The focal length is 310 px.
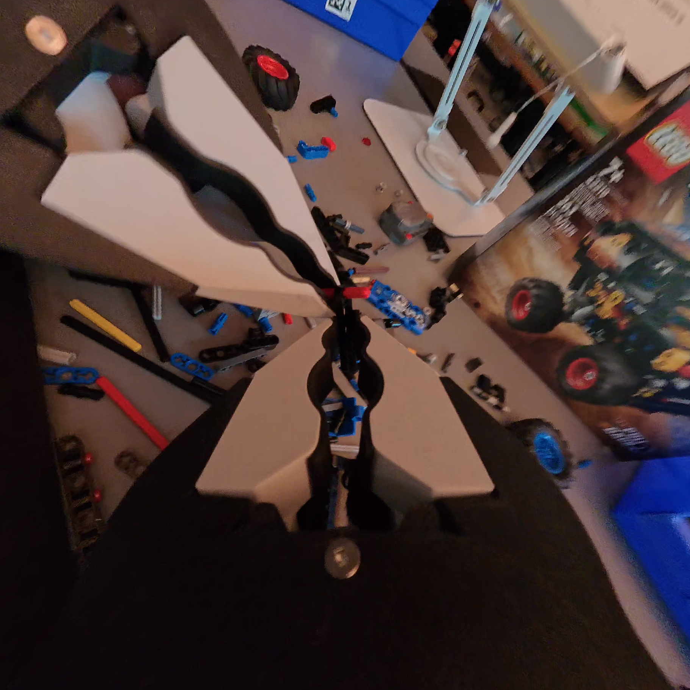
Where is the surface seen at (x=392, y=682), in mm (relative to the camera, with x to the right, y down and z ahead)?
(6, 42, 38)

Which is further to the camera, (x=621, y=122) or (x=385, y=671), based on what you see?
(x=621, y=122)

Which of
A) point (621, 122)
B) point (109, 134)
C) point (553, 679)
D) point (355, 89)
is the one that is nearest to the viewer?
point (553, 679)

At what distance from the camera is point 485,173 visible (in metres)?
0.50

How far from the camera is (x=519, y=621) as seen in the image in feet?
0.14

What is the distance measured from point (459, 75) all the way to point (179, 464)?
516mm

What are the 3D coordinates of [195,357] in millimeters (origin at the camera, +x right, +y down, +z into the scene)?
(-86, 7, 177)

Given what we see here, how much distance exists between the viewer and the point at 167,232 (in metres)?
0.09

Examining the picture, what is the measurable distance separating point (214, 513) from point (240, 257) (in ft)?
0.27

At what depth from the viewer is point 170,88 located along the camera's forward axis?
0.09 meters

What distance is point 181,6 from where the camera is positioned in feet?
0.29

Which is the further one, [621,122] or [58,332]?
[621,122]

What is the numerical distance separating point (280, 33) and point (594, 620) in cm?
56.7

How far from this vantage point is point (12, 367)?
126 millimetres

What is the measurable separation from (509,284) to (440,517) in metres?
0.27

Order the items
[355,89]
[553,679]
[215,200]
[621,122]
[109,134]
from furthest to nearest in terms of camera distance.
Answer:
[355,89]
[621,122]
[215,200]
[109,134]
[553,679]

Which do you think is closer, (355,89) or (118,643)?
(118,643)

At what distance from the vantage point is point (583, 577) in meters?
0.05

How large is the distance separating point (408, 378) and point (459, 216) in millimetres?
363

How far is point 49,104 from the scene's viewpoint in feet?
0.25

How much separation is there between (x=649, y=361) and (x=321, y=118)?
0.40 meters

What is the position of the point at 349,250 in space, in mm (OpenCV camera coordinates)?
(4, -81, 263)

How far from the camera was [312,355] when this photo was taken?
103 mm
